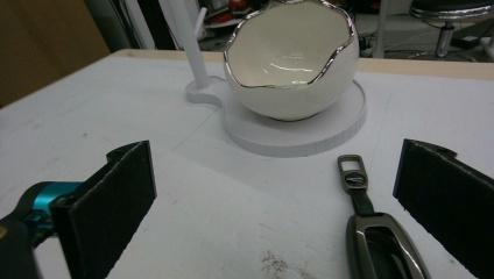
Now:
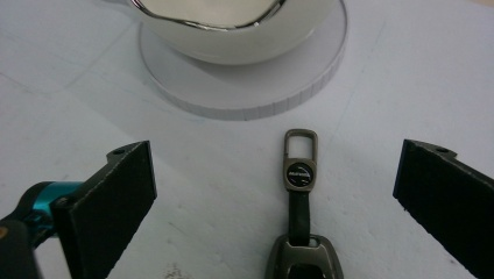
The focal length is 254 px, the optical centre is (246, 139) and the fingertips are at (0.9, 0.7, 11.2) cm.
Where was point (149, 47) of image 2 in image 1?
[230, 120]
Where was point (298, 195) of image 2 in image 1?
[358, 192]
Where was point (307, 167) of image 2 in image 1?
[359, 174]
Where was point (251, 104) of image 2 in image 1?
[309, 141]
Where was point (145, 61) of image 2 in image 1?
[226, 129]
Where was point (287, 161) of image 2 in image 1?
[343, 172]
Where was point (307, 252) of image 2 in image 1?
[375, 219]
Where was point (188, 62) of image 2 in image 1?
[258, 123]
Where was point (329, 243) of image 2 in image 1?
[391, 216]
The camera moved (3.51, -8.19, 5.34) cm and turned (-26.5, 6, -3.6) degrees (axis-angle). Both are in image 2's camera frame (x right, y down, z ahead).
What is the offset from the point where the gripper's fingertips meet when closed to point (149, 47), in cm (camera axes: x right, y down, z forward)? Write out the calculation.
Match in image 1: (230, 120)
Lens distortion: small
Corrected for the turn = (230, 120) rotated by (26.5, -6, 3.6) degrees = (203, -16)
Disparity in y = -16 - 47 = -63 px
Pixels from centre = -16 - 139 = -155 px
Depth = (focal length * move down - pixels from centre * move ahead) / disparity = (254 * (-8.19) - (-155) * 5.34) / (-63) = (-2080.26 - (-827.7)) / (-63) = -1252.56 / (-63) = 19.9 cm
Right of the camera = (x - centre x) * depth / focal length = (149 - 246) * 19.9 / 254 = -7.6 cm
Down from the camera = (y - centre y) * depth / focal length = (47 - 139) * 19.9 / 254 = -7.2 cm
Offset = (right, down, depth) - fingertips = (-7.6, -7.2, 19.9) - (0.9, 0.7, 11.2) = (-8.5, -7.9, 8.7) cm
Between the fingers? no
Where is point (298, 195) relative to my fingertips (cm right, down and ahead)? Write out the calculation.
Match in image 1: (358, 192)
Lens distortion: small
Corrected for the turn = (358, 192) rotated by (26.5, -6, 3.6) degrees = (328, 79)
Disparity in y = 79 - 195 = -116 px
Pixels from centre = 79 - 139 = -60 px
Depth = (focal length * move down - pixels from centre * move ahead) / disparity = (254 * (-8.19) - (-60) * 5.34) / (-116) = (-2080.26 - (-320.4)) / (-116) = -1759.86 / (-116) = 15.2 cm
Right of the camera = (x - centre x) * depth / focal length = (298 - 246) * 15.2 / 254 = 3.1 cm
Down from the camera = (y - centre y) * depth / focal length = (195 - 139) * 15.2 / 254 = 3.4 cm
Offset = (right, down, depth) - fingertips = (3.1, 3.4, 15.2) - (0.9, 0.7, 11.2) = (2.2, 2.7, 4.0) cm
Between the fingers? no
